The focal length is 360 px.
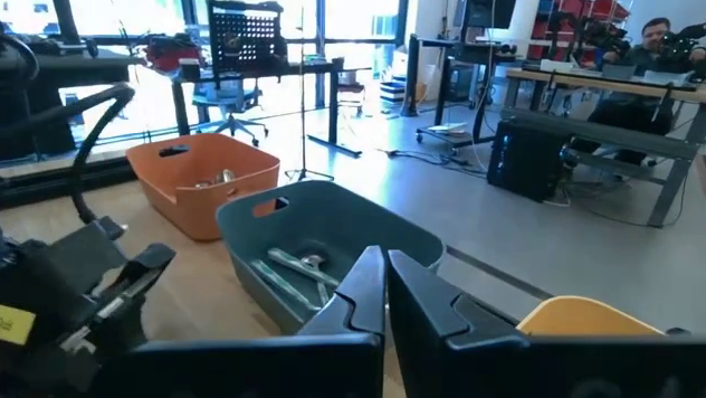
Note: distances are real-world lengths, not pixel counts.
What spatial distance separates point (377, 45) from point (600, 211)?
3431mm

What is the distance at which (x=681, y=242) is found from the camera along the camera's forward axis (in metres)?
2.160

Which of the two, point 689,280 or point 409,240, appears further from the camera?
point 689,280

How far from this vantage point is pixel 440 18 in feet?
16.384

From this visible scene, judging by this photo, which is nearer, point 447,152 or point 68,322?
point 68,322

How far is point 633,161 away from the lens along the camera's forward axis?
2506 mm

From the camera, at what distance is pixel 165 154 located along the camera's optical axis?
554 mm

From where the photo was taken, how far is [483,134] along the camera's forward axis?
3.490 metres

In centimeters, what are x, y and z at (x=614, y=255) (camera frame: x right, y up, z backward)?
(146.8, -31.6, -199.1)

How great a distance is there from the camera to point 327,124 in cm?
384.2

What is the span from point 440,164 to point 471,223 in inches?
40.12

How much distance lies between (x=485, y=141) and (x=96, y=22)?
3394 millimetres

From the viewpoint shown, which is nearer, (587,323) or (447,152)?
(587,323)

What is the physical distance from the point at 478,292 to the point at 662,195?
1.632 metres

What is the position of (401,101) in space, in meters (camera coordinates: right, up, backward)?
(0.658, 1.319, -4.893)

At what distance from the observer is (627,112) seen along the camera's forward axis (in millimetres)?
2501

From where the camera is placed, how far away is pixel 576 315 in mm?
259
